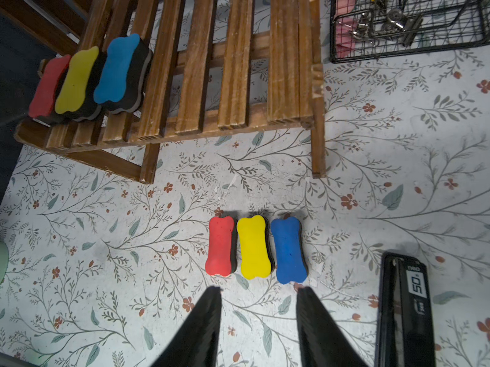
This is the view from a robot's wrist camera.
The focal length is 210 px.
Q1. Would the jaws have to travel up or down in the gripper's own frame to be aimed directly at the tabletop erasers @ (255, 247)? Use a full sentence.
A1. To aim directly at the tabletop erasers @ (255, 247), the end effector must shift, in its own frame, down.

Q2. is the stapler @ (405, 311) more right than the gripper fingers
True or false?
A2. True

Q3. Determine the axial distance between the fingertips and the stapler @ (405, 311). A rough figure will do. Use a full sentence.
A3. The approach-axis offset between the TCP and the stapler @ (405, 311) is 2 in.

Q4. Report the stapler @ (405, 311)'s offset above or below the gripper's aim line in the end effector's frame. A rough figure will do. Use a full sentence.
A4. The up/down offset of the stapler @ (405, 311) from the tool axis, in the end effector's frame, is 4 in down.

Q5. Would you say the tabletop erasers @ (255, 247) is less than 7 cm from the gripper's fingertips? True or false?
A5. False

